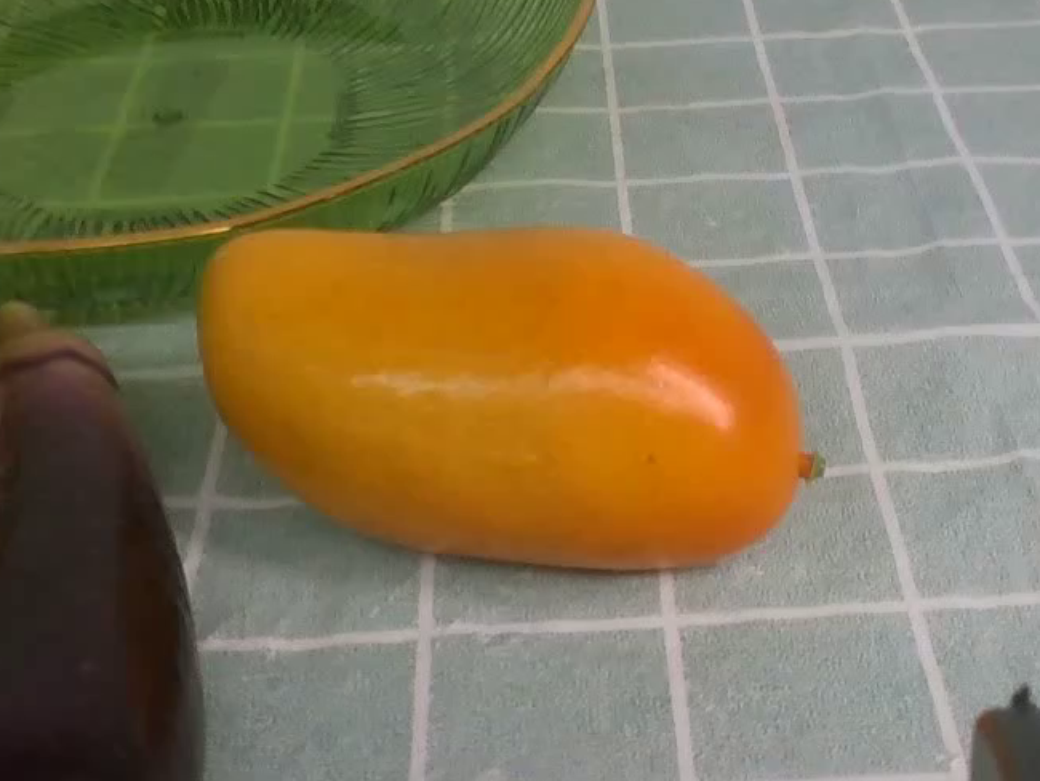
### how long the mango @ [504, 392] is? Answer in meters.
0.109 meters.

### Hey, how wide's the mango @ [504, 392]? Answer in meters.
It's about 0.064 meters across.

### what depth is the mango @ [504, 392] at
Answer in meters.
Close to 0.255 meters.

